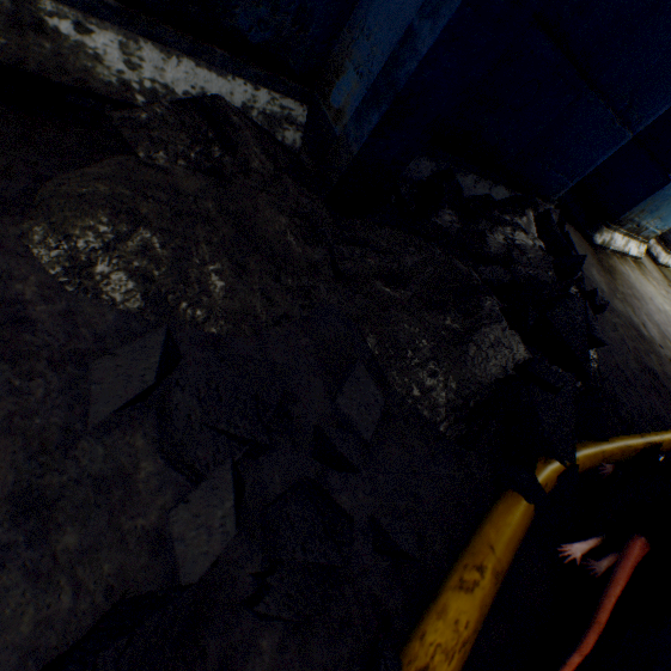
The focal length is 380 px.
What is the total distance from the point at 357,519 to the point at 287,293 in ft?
1.50

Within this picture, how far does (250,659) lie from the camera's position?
1.56ft

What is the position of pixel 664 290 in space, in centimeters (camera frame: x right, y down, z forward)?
(344, -47, 390)

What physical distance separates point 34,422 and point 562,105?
6.31ft

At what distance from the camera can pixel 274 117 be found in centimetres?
103

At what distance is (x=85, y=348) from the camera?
22.2 inches

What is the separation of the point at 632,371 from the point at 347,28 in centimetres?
201

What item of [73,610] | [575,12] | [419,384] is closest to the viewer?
[73,610]

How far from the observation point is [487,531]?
74 cm

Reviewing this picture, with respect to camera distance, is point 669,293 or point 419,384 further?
point 669,293

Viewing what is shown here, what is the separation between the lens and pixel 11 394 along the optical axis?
1.61 feet

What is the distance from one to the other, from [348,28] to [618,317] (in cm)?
229

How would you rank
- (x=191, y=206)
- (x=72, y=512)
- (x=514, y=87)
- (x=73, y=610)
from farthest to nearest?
(x=514, y=87) → (x=191, y=206) → (x=72, y=512) → (x=73, y=610)

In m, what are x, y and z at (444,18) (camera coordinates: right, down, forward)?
(0.20, -0.58, 0.71)

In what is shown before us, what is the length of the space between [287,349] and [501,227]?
117cm

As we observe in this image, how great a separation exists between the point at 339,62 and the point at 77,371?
928 millimetres

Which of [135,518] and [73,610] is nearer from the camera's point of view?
[73,610]

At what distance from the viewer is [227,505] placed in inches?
19.8

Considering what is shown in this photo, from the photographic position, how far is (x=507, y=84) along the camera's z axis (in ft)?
4.27

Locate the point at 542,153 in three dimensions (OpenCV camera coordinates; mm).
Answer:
(952, -832, 1741)

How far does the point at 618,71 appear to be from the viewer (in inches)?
57.0

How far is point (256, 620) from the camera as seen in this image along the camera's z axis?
502 mm

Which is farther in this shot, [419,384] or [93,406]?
[419,384]
